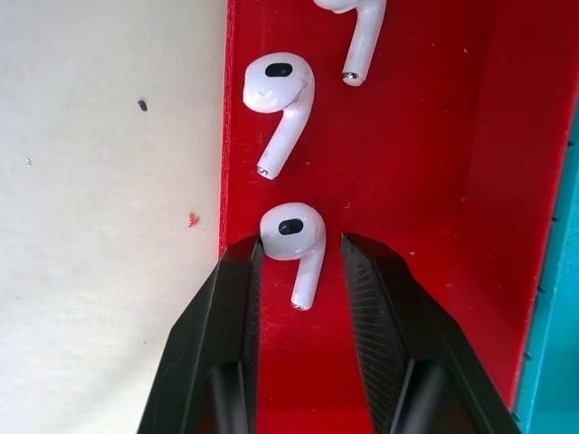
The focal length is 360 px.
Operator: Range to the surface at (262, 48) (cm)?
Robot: around 10cm
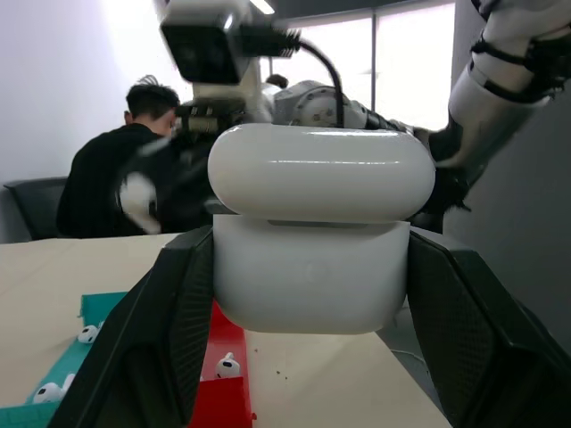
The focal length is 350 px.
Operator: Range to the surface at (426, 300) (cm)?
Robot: around 8cm
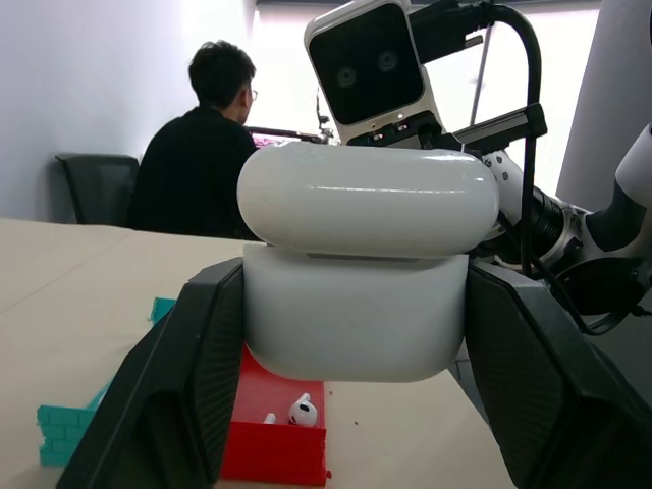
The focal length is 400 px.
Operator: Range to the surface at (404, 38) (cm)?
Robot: around 16cm
